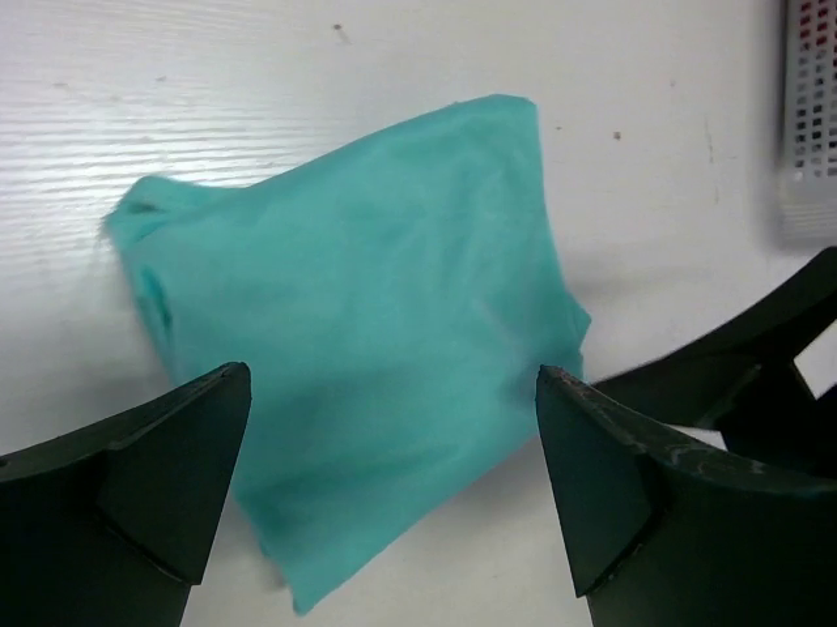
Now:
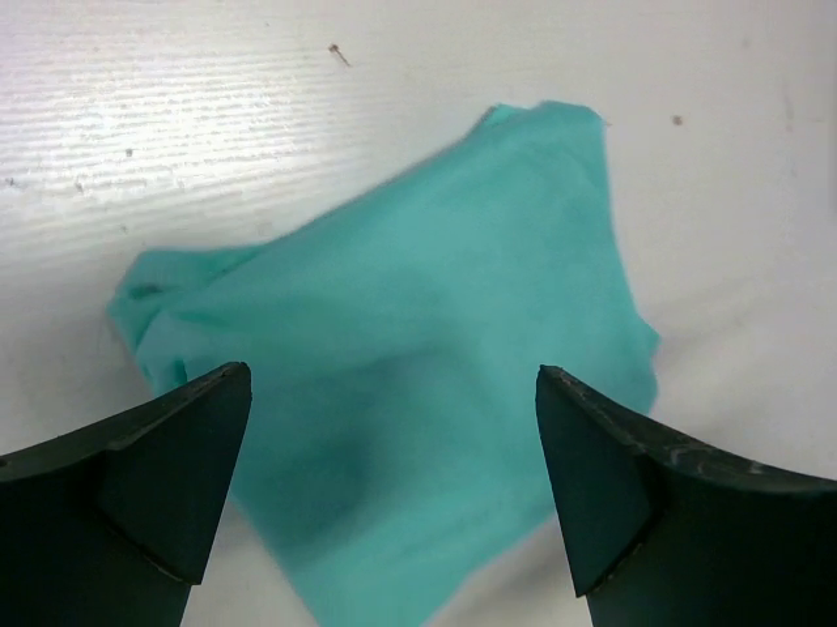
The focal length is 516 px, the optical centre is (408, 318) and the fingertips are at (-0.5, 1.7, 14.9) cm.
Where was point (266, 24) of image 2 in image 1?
[286, 1]
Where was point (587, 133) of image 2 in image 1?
[527, 122]
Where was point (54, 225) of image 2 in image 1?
[90, 127]
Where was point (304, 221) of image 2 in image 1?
[298, 162]
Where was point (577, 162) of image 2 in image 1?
[517, 143]
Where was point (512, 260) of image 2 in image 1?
[460, 219]
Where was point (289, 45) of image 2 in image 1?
[302, 19]
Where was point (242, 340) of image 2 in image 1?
[223, 266]
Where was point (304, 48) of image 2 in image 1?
[313, 24]
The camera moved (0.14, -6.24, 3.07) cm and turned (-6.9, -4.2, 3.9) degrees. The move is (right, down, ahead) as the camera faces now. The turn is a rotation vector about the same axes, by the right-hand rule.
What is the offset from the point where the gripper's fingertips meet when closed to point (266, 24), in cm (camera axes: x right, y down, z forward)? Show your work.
In image 1: (286, 1)
Lens distortion: small
With the camera's turn undone = (286, 1) rotated by (6.9, 4.2, -3.9) degrees = (292, -77)
Shift in y = -77 - 24 = -101 px
Pixels from centre = -77 - 318 = -395 px
Depth = (focal length * move down - pixels from centre * move ahead) / shift = (516 * (-6.24) - (-395) * 3.07) / (-101) = (-3219.84 - (-1212.65)) / (-101) = -2007.19 / (-101) = 19.9 cm
Right of the camera ~ -5.6 cm
Down from the camera ~ -11.5 cm
From the fingertips = (right, down, depth) - fingertips = (-5.6, -11.5, 19.9) - (-0.5, 1.7, 14.9) = (-5.1, -13.2, 5.0) cm
Is that point where the fingertips would close? no
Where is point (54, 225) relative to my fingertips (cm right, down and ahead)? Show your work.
In image 1: (90, 127)
Lens distortion: small
With the camera's turn undone = (90, 127) rotated by (6.9, 4.2, -3.9) degrees = (112, 84)
Shift in y = 84 - 225 = -141 px
Pixels from centre = 84 - 318 = -234 px
Depth = (focal length * move down - pixels from centre * move ahead) / shift = (516 * (-6.24) - (-234) * 3.07) / (-141) = (-3219.84 - (-718.38)) / (-141) = -2501.46 / (-141) = 17.7 cm
Right of the camera ~ -12.3 cm
Down from the camera ~ -3.3 cm
From the fingertips = (right, down, depth) - fingertips = (-12.3, -3.3, 17.7) - (-0.5, 1.7, 14.9) = (-11.8, -5.0, 2.8) cm
Is that point where the fingertips would close? no
